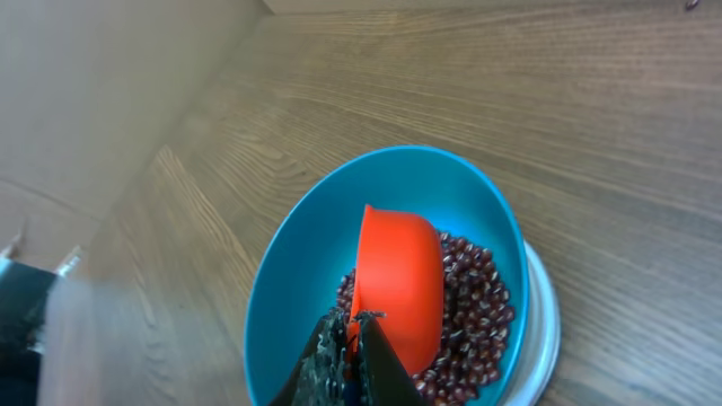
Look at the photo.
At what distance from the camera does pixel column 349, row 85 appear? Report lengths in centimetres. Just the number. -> 48.1
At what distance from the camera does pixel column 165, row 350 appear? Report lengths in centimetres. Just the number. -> 44.3
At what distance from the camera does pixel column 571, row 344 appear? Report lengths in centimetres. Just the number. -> 20.7
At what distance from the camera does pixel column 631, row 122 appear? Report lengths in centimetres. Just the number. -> 24.5
